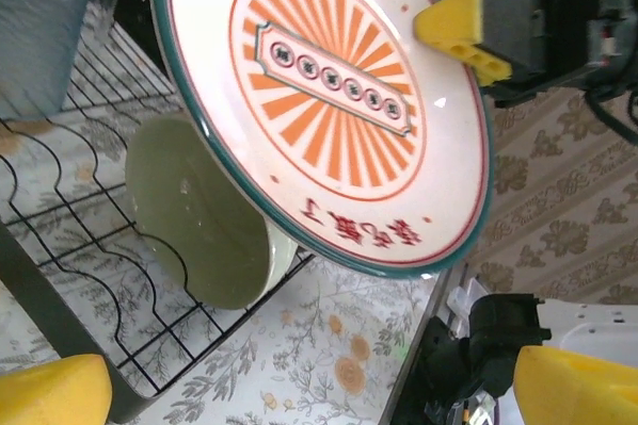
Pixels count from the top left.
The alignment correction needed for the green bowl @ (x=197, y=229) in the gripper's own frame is 9.1 cm left and 9.2 cm down.
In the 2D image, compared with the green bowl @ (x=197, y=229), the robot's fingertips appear lower.
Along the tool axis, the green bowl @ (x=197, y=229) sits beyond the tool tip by 24.8 cm.
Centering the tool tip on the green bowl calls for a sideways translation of 9.1 cm left.
